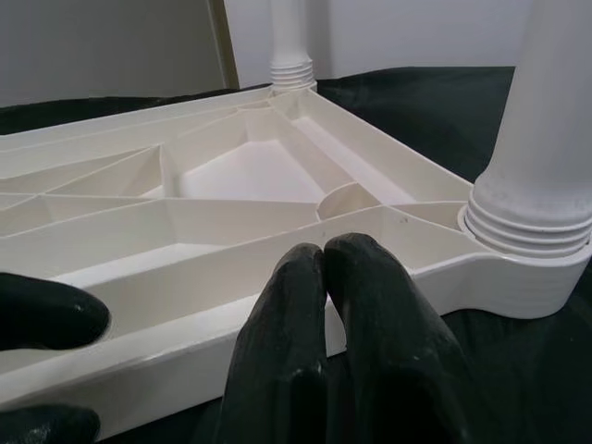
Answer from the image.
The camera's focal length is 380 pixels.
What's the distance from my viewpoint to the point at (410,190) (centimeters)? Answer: About 24.6 cm.
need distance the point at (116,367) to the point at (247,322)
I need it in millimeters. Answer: About 77 mm.
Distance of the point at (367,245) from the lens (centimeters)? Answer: About 8.3 cm.
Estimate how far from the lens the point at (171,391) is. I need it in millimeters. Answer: About 132 mm.
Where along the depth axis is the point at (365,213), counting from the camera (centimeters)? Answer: About 18.2 cm.
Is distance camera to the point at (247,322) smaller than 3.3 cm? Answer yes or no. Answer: No.
